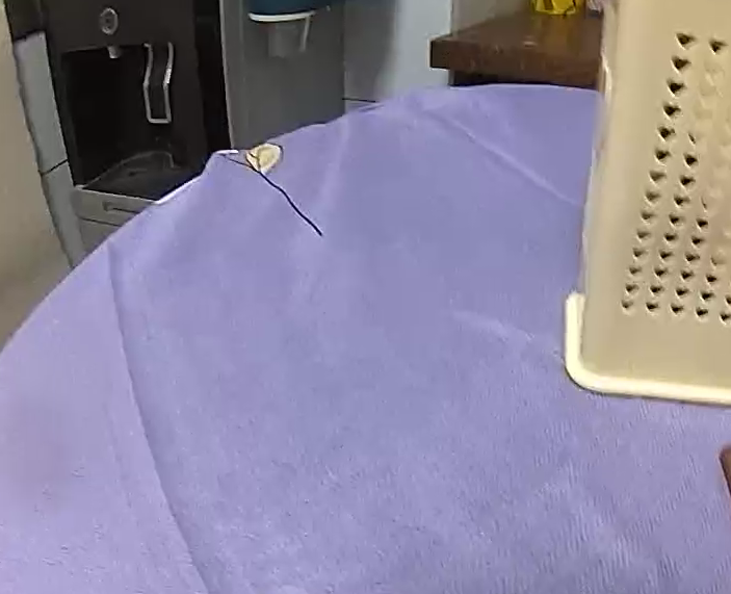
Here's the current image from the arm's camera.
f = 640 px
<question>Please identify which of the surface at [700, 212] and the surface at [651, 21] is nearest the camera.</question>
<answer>Between the surface at [700, 212] and the surface at [651, 21], the one that comes first in depth is the surface at [651, 21].</answer>
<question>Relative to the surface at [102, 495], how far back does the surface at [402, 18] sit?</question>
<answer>The depth of the surface at [402, 18] exceeds that of the surface at [102, 495] by 60.7 cm.</answer>
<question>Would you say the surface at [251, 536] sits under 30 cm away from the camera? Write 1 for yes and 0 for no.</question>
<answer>1</answer>
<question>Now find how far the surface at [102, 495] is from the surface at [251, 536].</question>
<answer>The distance separating the surface at [251, 536] and the surface at [102, 495] is roughly 6.1 cm.</answer>
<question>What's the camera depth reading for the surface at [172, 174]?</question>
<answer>In camera coordinates, the surface at [172, 174] has a depth of 84.8 cm.</answer>
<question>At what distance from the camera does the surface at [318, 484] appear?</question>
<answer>In camera coordinates, the surface at [318, 484] has a depth of 19.8 cm.</answer>
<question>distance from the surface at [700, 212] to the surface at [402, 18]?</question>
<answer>The distance of the surface at [700, 212] from the surface at [402, 18] is about 73.1 cm.</answer>
